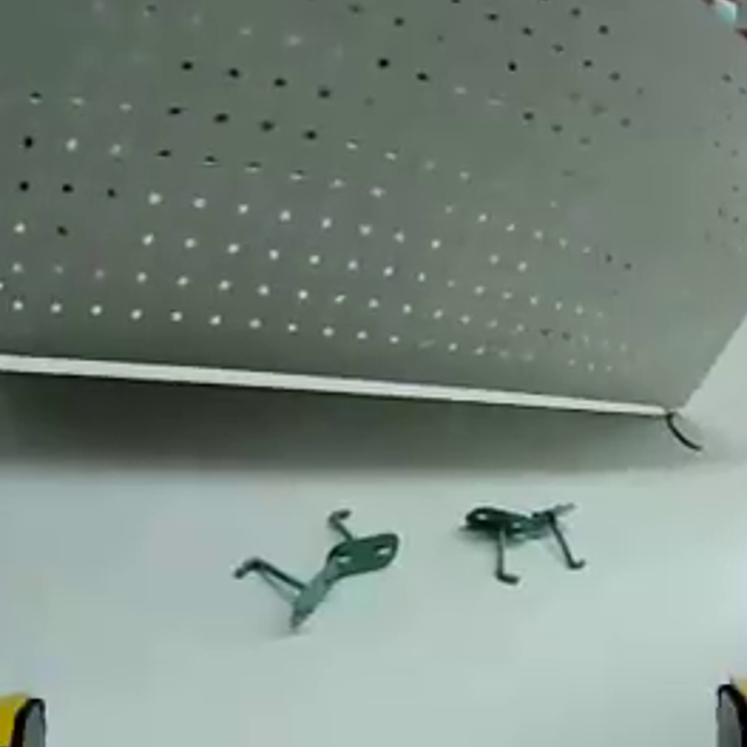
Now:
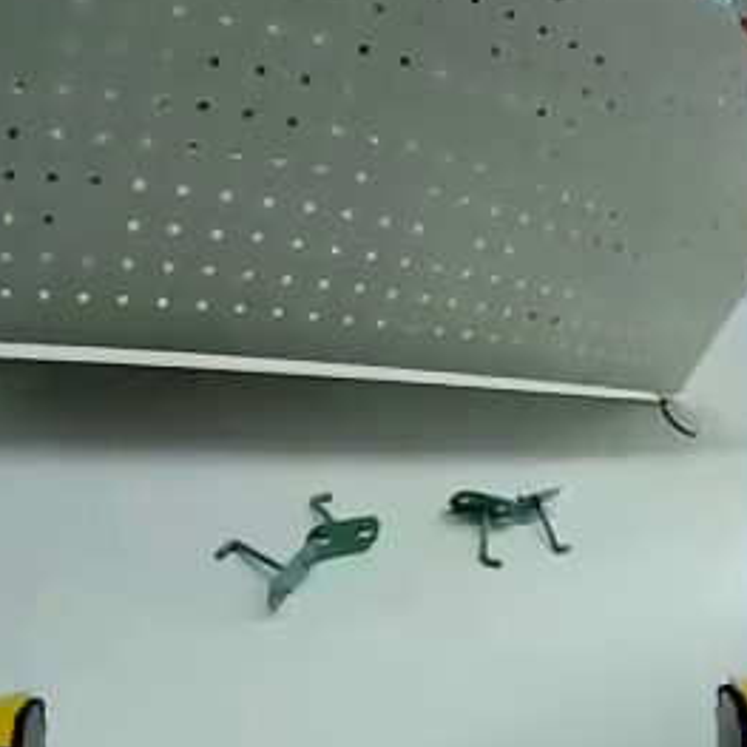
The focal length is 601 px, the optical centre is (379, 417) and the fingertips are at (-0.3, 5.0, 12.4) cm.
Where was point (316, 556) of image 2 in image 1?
[337, 573]
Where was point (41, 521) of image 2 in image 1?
[55, 537]
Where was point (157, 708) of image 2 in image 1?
[176, 726]
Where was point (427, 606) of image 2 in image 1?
[443, 623]
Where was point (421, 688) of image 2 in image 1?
[441, 705]
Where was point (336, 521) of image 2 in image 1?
[356, 538]
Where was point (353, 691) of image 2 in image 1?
[374, 709]
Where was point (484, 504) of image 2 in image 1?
[500, 520]
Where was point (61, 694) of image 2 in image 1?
[68, 707]
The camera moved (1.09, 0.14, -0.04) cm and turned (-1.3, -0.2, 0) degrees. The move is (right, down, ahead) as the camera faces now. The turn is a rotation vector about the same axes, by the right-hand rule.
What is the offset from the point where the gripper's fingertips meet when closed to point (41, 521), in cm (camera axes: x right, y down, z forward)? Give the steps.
Match in image 1: (55, 537)
Lens distortion: too large to triangulate
Estimated depth: about 26.9 cm
Right of the camera: about -17.3 cm
Down from the camera: about 5.3 cm
Offset = (right, down, depth) - fingertips = (-17.3, 5.3, 26.9) - (-0.3, 5.0, 12.4) = (-17.0, 0.3, 14.5) cm
Between the fingers? no
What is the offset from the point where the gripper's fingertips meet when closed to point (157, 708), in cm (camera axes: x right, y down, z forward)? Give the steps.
Match in image 1: (176, 726)
Lens distortion: too large to triangulate
Estimated depth: about 22.3 cm
Right of the camera: about -9.5 cm
Down from the camera: about 12.5 cm
Offset = (right, down, depth) - fingertips = (-9.5, 12.5, 22.3) - (-0.3, 5.0, 12.4) = (-9.2, 7.5, 9.9) cm
Between the fingers? no
